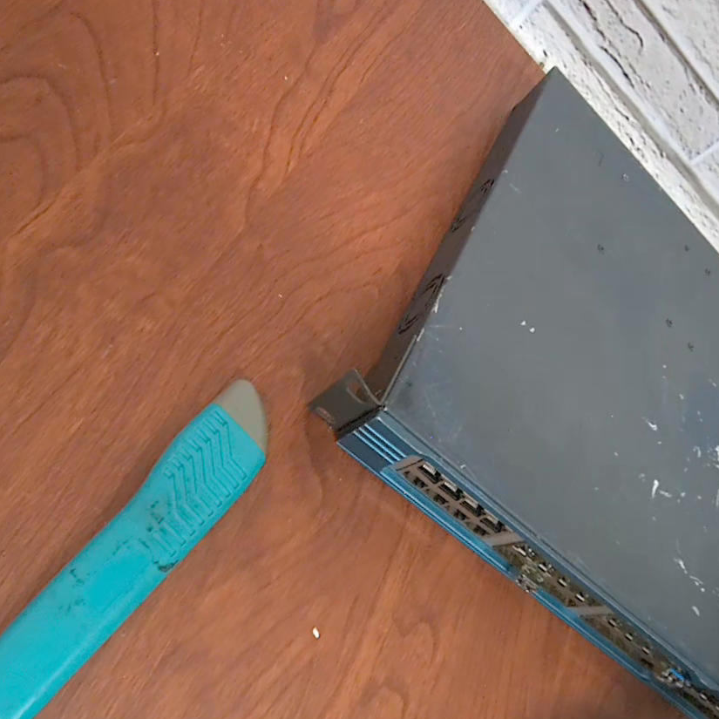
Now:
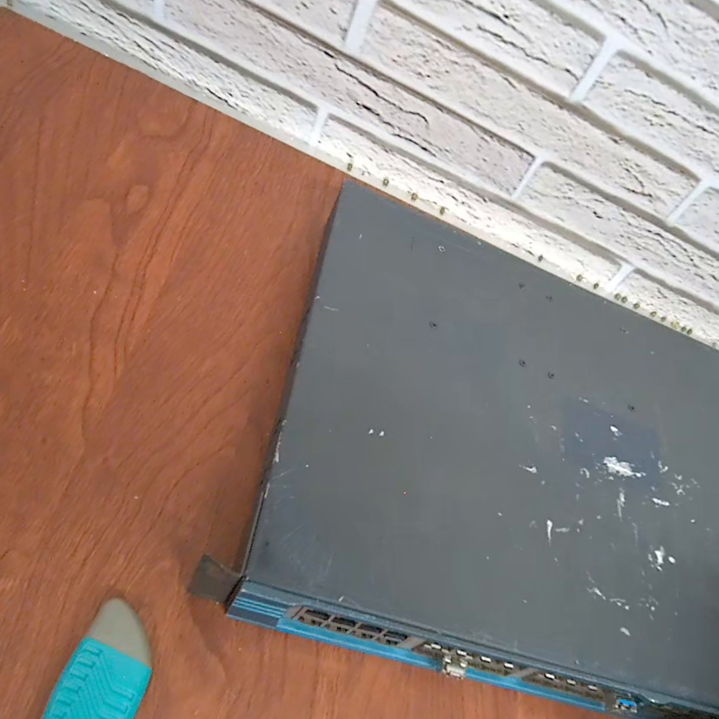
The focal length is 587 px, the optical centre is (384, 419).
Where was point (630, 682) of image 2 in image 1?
[688, 656]
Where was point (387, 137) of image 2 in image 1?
[593, 47]
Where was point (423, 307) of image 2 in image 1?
[595, 227]
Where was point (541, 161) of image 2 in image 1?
out of view
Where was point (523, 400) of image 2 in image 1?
[660, 358]
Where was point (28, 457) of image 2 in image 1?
[191, 212]
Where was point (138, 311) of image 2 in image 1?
[320, 116]
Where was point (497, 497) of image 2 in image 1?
[617, 436]
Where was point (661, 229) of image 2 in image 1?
out of view
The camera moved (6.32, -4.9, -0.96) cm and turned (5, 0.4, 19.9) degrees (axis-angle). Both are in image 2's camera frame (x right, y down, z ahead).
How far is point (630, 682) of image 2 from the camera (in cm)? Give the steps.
Match in image 1: (688, 656)
Lens distortion: small, but non-square pixels can throw off triangulation
Estimated depth ≈ 31.3 cm
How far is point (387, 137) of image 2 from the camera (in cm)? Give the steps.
Match in image 1: (593, 47)
Lens distortion: small, but non-square pixels can throw off triangulation
Estimated depth ≈ 50.4 cm
